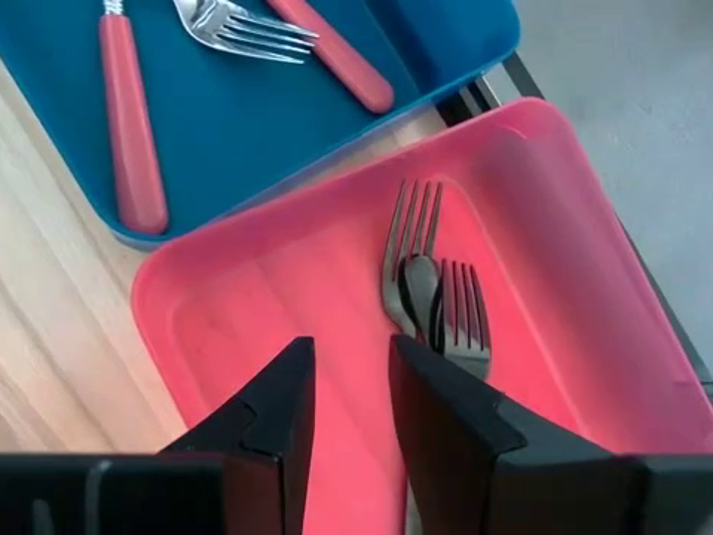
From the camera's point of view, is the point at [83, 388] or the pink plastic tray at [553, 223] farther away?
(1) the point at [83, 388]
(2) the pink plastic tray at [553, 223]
(2) the pink plastic tray at [553, 223]
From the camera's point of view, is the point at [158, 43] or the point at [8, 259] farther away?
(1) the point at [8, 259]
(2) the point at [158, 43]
(2) the point at [158, 43]
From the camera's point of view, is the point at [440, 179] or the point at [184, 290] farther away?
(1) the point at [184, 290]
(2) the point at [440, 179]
(2) the point at [440, 179]
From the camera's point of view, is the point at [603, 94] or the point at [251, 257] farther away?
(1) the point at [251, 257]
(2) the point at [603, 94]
(2) the point at [603, 94]
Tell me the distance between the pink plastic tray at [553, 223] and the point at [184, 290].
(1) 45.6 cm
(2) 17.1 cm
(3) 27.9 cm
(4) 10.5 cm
(2) 17.1 cm
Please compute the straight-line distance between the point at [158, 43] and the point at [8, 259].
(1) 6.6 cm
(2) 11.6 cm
(2) 11.6 cm
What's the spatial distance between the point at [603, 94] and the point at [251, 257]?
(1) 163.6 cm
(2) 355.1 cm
(1) 163.6 cm
